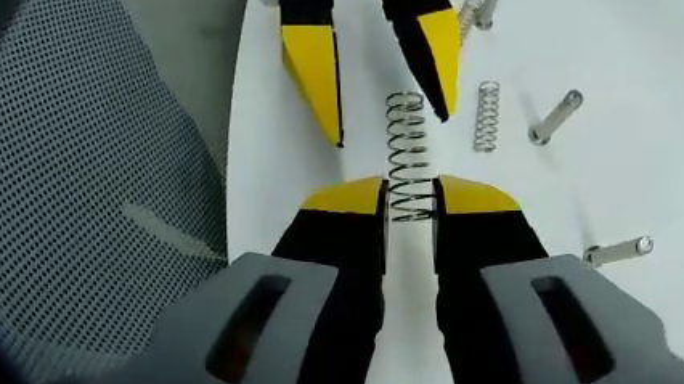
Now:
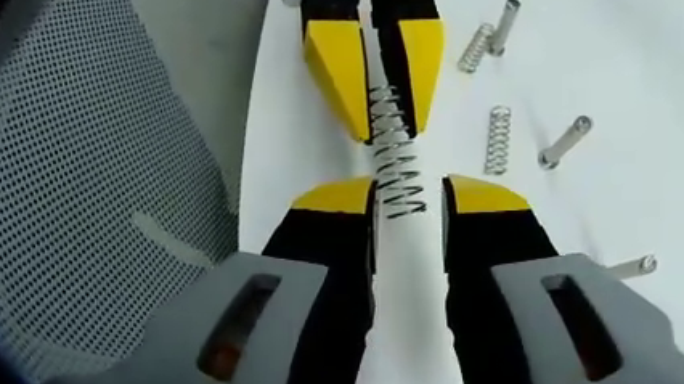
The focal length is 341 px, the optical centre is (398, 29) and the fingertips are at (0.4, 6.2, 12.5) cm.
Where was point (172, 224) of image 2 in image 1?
[163, 210]
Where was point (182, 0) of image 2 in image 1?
out of view
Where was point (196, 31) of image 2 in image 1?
[185, 18]
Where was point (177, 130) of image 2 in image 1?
[164, 116]
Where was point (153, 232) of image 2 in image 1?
[143, 219]
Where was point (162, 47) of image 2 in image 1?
[148, 33]
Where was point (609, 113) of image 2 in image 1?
[600, 86]
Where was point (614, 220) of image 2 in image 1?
[606, 197]
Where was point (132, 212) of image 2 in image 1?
[122, 201]
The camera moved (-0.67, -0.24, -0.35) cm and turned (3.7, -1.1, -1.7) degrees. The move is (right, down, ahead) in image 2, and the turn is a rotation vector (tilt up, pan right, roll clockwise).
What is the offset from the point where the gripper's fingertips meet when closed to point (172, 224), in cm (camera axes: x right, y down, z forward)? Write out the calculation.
Match in image 1: (163, 210)
Lens distortion: too large to triangulate
Estimated depth: about 15.7 cm
Right of the camera: about -14.6 cm
Down from the camera: about 12.6 cm
Offset = (right, down, depth) - fingertips = (-14.6, 12.6, 15.7) - (0.4, 6.2, 12.5) = (-15.0, 6.4, 3.2) cm
Between the fingers? no
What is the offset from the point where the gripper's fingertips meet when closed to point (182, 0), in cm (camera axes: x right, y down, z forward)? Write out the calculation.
Match in image 1: out of view, so can't triangulate
Estimated depth: about 23.1 cm
Right of the camera: about -17.2 cm
Down from the camera: about -2.3 cm
Offset = (right, down, depth) - fingertips = (-17.2, -2.3, 23.1) - (0.4, 6.2, 12.5) = (-17.6, -8.5, 10.6) cm
Between the fingers? no
